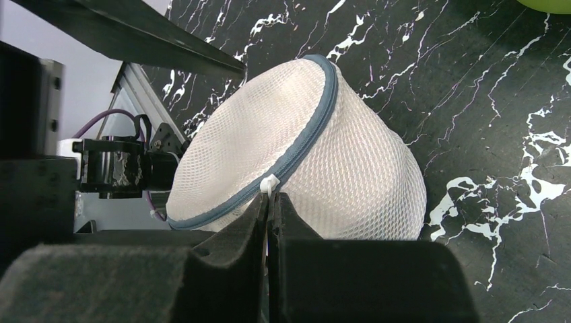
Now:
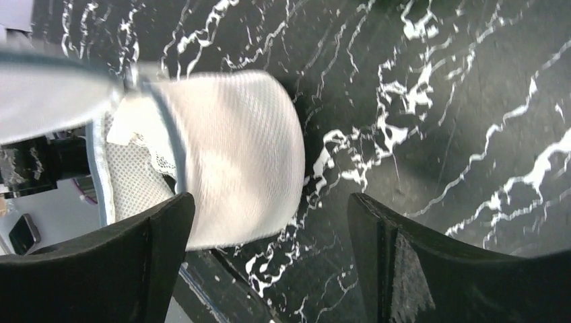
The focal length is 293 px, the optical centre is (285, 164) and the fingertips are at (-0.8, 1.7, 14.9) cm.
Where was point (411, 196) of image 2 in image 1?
[563, 260]
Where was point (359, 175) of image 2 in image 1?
[490, 230]
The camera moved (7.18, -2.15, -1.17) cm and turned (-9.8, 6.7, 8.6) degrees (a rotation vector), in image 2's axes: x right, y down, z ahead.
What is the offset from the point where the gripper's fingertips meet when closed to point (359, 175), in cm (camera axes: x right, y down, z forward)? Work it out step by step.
In image 1: (490, 230)
Lens distortion: small
Corrected for the turn = (490, 230) rotated by (9.8, -6.7, -8.6) degrees = (443, 150)
Disparity in x = 443 − 359 = 84 px
Pixels from centre = 443 − 285 = 158 px
Depth = (focal length × move right − pixels from centre × move ahead) ÷ disparity = (293 × 7.18 − 158 × (-1.17)) ÷ 84 = (2103.74 − (-184.86)) ÷ 84 = 2288.6 ÷ 84 = 27.2 cm
Right of the camera = (x − centre x) × depth ÷ focal length = (359 − 285) × 27.2 ÷ 293 = 6.9 cm
Down from the camera = (y − centre y) × depth ÷ focal length = (175 − 164) × 27.2 ÷ 293 = 1.0 cm
From the fingertips = (right, down, depth) − fingertips = (6.9, 1.0, 27.2) − (-0.8, 1.7, 14.9) = (7.7, -0.7, 12.3) cm
If I closed now, would that point be between the fingertips? no
